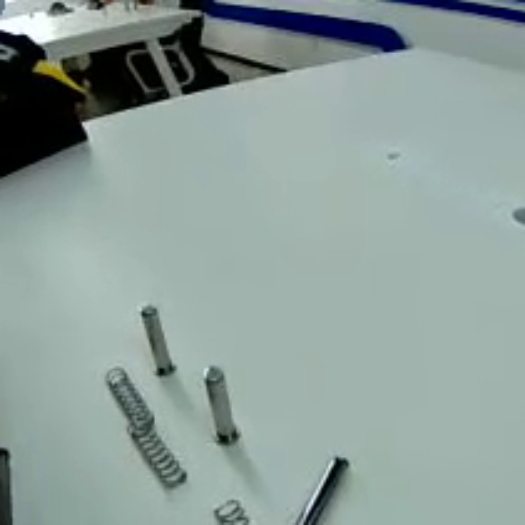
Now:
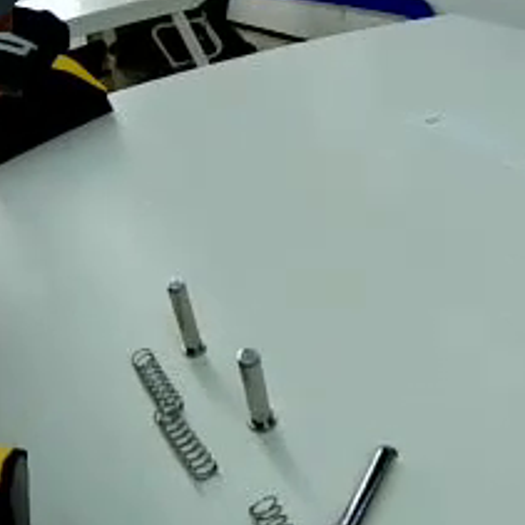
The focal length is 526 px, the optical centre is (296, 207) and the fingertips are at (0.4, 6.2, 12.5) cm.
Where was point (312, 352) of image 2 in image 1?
[273, 371]
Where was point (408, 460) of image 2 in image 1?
[359, 470]
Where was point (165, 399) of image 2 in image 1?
[137, 414]
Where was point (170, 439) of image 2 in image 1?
[142, 449]
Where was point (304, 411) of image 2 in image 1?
[266, 427]
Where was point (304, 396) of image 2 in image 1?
[267, 413]
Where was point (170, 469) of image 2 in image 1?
[142, 476]
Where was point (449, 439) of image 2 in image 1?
[400, 451]
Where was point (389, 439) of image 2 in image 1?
[341, 450]
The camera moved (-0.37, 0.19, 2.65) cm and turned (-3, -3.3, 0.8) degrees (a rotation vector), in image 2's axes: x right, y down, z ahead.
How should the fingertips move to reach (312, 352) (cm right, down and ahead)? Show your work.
Same point in image 1: (273, 371)
Lens distortion: too large to triangulate
Estimated depth ~ 32.9 cm
Right of the camera ~ 1.0 cm
Down from the camera ~ 9.3 cm
Offset = (right, down, depth) - fingertips = (1.0, 9.3, 32.9) - (0.4, 6.2, 12.5) = (0.6, 3.1, 20.4) cm
Is that point where the fingertips would close? no
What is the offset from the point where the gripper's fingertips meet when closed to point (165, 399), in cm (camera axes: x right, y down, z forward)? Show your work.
Same point in image 1: (137, 414)
Lens distortion: too large to triangulate
Estimated depth ~ 29.4 cm
Right of the camera ~ -7.8 cm
Down from the camera ~ 11.5 cm
Offset = (right, down, depth) - fingertips = (-7.8, 11.5, 29.4) - (0.4, 6.2, 12.5) = (-8.2, 5.3, 16.9) cm
Is that point where the fingertips would close? no
